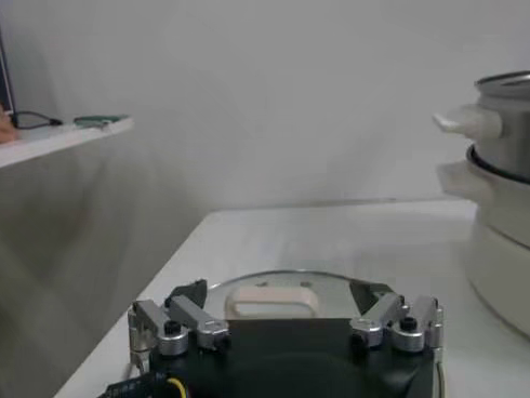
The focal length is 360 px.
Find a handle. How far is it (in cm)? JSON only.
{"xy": [280, 300], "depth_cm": 30.4}
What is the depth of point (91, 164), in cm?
75.5
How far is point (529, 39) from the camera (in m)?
0.541
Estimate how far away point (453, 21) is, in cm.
55.2
